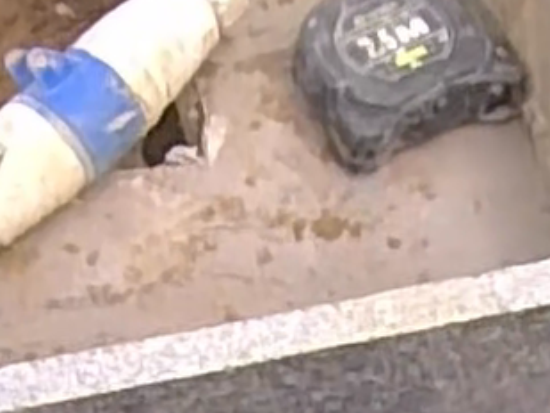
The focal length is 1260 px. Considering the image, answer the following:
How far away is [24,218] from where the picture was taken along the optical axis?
0.535 metres

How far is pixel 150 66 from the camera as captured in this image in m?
0.561

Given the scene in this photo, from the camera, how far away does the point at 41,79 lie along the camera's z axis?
544 millimetres

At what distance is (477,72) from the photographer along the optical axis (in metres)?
0.567

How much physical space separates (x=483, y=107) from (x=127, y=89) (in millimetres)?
159

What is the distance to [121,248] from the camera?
21.92 inches

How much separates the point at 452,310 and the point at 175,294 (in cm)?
16.5

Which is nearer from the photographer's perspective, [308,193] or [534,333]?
[534,333]

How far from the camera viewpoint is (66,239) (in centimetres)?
55.9

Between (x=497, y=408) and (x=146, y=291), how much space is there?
0.161 meters

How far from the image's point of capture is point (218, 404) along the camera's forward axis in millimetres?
423

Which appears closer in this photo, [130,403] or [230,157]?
[130,403]

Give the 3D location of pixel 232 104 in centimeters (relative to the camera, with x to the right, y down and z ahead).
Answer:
(-2.1, -4.9, 61.0)

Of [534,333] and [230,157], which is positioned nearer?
[534,333]

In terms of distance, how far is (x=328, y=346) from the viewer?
16.19 inches

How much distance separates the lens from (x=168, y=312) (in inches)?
21.37

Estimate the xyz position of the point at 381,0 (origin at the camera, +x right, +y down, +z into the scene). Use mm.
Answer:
(48, -93, 585)

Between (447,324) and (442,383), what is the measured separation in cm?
3.8

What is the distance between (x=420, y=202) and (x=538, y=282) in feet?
0.500

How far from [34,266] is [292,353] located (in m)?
0.182

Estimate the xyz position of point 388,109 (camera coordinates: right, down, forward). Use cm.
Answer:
(4.9, -4.2, 55.6)
